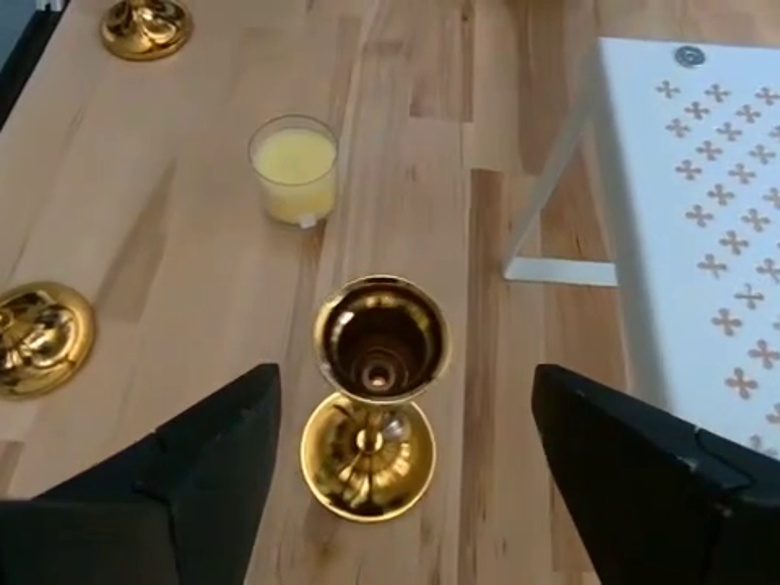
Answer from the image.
Q1. Printing this photo line by line beginning at the top, would the brass candlestick at (x=30, y=333) start printing earlier than the yellow candle jar at (x=294, y=153)?
[a] yes
[b] no
A1. b

Q2. The brass candlestick at (x=30, y=333) lands on which side, left or right, if the image is flipped top-to-bottom?
[a] left
[b] right
A2. a

Q3. Suppose the wrist-camera picture is spun 180 degrees. Of the yellow candle jar at (x=294, y=153) or the brass candlestick at (x=30, y=333), which ends up closer to the image's top?
[a] the brass candlestick
[b] the yellow candle jar
A3. a

Q4. If I tell someone standing where the camera is to look left of the yellow candle jar at (x=294, y=153) to find the brass candlestick at (x=30, y=333), is that correct advice?
[a] no
[b] yes
A4. b

